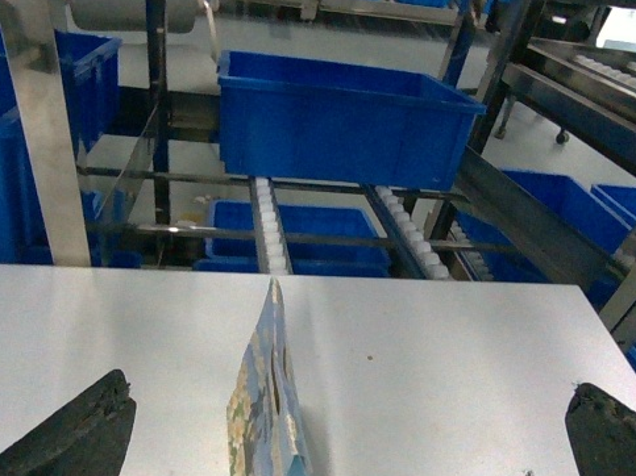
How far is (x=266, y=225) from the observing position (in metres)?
0.798

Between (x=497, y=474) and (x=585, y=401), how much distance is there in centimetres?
37.7

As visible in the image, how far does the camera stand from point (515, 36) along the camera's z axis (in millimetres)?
1095

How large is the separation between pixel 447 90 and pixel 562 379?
70.7cm

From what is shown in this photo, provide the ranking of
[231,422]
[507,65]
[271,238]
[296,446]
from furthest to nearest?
1. [507,65]
2. [271,238]
3. [231,422]
4. [296,446]

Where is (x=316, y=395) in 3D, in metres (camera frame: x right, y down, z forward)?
(-0.001, 0.138, 0.454)

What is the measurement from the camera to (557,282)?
78.8cm

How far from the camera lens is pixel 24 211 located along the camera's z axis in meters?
0.580

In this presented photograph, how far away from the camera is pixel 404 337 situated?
525 mm

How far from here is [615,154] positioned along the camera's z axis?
855 mm

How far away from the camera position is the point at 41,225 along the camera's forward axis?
2.020 feet

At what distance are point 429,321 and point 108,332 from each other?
31.6 cm

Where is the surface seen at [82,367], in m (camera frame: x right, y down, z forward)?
(-0.202, 0.112, 0.441)

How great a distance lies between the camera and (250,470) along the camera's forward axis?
334 mm

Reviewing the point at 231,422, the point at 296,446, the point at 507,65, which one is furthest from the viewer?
the point at 507,65

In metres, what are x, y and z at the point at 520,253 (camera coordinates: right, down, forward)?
(0.342, 0.027, 0.900)

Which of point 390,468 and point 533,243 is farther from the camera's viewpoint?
point 533,243

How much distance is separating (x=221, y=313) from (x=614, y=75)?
1.086m

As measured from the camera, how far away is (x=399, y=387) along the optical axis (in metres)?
0.475

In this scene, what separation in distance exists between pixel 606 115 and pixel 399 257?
0.394 metres

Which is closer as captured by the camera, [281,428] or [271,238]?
[281,428]

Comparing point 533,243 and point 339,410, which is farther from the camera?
point 533,243

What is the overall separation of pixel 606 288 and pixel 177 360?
53.4 centimetres
